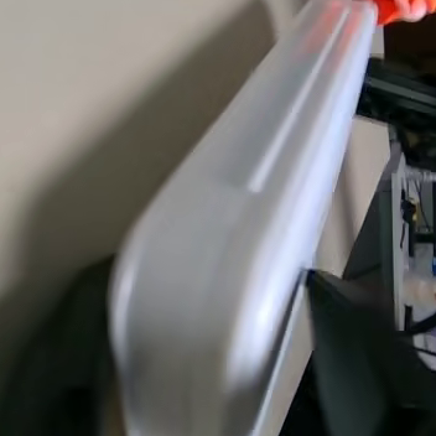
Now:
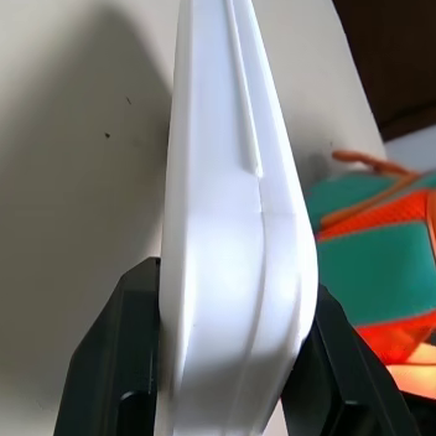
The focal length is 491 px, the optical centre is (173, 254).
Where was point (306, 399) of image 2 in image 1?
on the gripper
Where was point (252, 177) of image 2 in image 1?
moved
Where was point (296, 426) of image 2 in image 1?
on the gripper
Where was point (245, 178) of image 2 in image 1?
moved
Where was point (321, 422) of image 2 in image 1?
on the gripper
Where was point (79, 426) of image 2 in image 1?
on the gripper
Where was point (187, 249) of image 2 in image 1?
moved
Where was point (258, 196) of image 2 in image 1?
moved
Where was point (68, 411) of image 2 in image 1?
on the gripper
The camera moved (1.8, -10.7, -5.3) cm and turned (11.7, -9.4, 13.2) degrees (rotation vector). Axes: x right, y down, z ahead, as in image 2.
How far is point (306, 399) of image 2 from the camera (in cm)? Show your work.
Match in image 1: it moves with the camera, so can't triangulate
Estimated depth ≈ 9.6 cm
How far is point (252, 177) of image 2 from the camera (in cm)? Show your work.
Match in image 1: it moved, so can't triangulate
Estimated depth ≈ 10.1 cm
